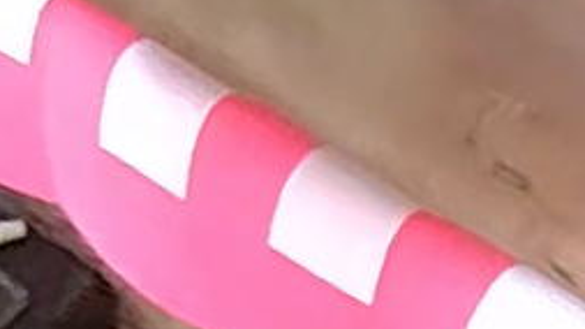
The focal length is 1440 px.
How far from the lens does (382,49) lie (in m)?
0.81

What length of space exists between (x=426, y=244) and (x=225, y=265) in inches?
3.66

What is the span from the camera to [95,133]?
0.60m

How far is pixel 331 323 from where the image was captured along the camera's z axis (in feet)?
1.75

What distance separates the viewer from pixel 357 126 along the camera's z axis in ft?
2.91

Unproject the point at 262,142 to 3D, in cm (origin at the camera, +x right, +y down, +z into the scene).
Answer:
(-1.1, -0.8, 55.0)

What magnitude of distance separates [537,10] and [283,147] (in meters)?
0.20

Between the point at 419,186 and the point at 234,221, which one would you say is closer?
the point at 234,221

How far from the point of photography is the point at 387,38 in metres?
0.80

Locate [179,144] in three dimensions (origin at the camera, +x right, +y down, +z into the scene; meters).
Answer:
(-0.044, -0.008, 0.571)

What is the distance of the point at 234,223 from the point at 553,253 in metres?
0.30

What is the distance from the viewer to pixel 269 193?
54.6cm

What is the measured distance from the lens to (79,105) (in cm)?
60.5

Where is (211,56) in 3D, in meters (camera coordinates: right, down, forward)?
(-0.053, -0.071, 0.965)

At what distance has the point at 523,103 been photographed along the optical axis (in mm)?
744

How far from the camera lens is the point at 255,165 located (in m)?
0.55

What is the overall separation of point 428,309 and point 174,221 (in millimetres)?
121

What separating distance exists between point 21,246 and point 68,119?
2.358ft

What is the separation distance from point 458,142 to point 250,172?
0.28 meters
